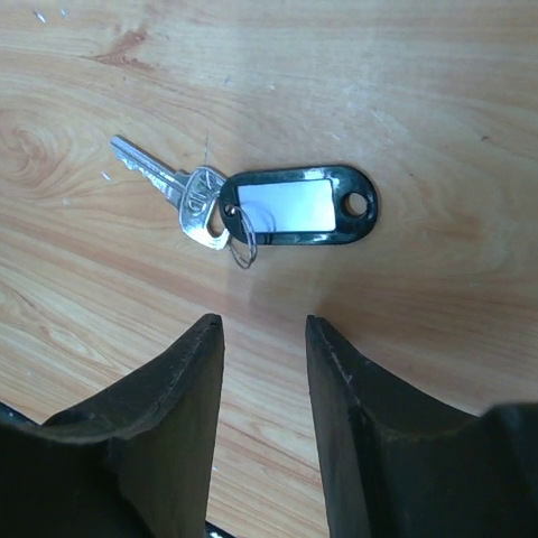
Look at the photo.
Interpolating halfway from the oblong black plastic tag at column 327, row 184 toward the key at column 188, row 189, is the new point to the right or left of where you started?
left
If the key at column 188, row 189 and the oblong black plastic tag at column 327, row 184 were packed in a box in reverse order from how the photo shows them, which side would the oblong black plastic tag at column 327, row 184 be on, left or right?
left
